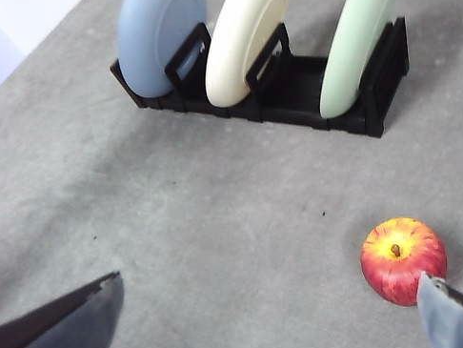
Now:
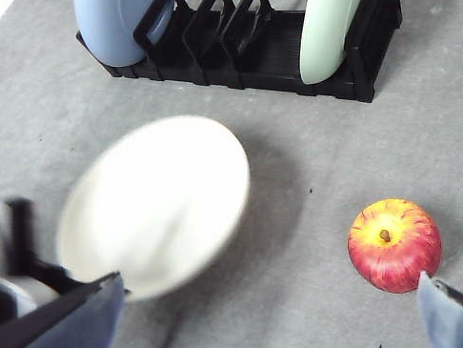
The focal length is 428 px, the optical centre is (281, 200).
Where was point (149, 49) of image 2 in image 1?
[177, 82]
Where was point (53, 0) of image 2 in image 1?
[84, 38]
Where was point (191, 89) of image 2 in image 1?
[213, 120]
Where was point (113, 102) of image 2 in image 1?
[138, 130]
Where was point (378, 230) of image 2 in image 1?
[390, 244]
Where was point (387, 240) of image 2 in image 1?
[397, 254]
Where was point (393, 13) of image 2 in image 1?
[402, 62]
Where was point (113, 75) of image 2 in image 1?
[139, 106]
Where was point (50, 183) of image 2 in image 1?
[73, 201]
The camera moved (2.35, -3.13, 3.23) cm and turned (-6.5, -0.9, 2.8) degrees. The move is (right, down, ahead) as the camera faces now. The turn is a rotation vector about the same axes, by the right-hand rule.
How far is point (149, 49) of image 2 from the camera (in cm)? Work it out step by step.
Same point in image 1: (177, 82)
Lens distortion: small
Without the rotation = (177, 82) rotated by (6.5, 0.9, -2.8) degrees = (173, 34)
Parallax in x = 173 - 149 = 24 px
Pixels from centre = 173 - 281 = -108 px
Depth = (focal length × move right - pixels from centre × move ahead) / parallax = (428 × 2.35 - (-108) × 3.23) / 24 = (1005.8 - (-348.84)) / 24 = 1354.64 / 24 = 56.4 cm
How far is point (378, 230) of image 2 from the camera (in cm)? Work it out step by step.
Same point in image 1: (390, 244)
Lens distortion: small
Without the rotation = (390, 244) rotated by (6.5, 0.9, -2.8) degrees = (398, 190)
Parallax in y = 190 - 230 = -40 px
Pixels from centre = 190 - 200 = -10 px
Depth = (focal length × move down - pixels from centre × move ahead) / parallax = (428 × (-3.13) - (-10) × 3.23) / (-40) = (-1339.64 - (-32.3)) / (-40) = -1307.34 / (-40) = 32.7 cm
